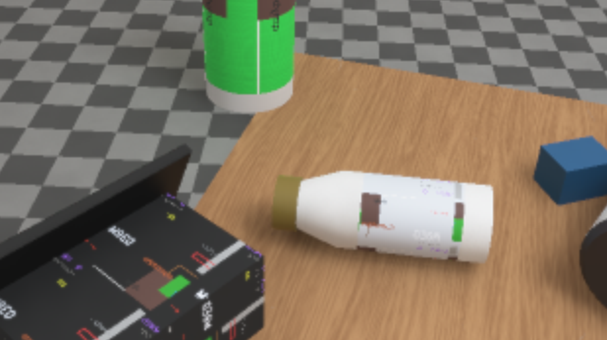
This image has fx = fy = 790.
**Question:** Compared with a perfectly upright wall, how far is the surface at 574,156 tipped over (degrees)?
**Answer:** 90

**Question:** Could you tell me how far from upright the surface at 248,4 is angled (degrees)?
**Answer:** 0

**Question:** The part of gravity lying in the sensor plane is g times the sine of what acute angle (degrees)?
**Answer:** 53

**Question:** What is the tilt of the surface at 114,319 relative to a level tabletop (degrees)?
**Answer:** 0

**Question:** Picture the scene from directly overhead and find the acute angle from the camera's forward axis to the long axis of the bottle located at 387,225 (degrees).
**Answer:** 83

